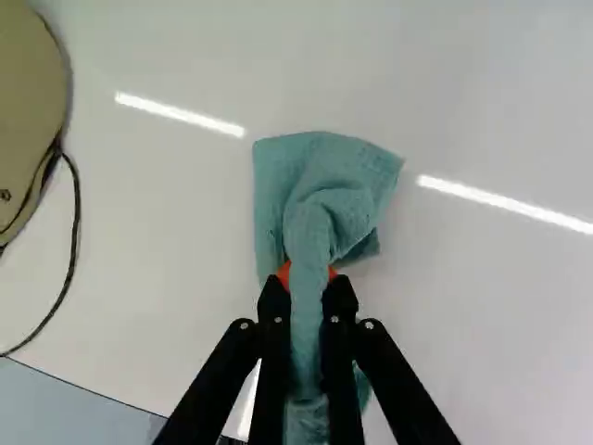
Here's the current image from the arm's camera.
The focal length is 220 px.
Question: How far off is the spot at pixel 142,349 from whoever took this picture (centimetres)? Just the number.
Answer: 21.2

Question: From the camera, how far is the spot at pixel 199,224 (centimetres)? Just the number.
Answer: 21.8

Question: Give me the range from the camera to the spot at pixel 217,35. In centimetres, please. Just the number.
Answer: 23.0

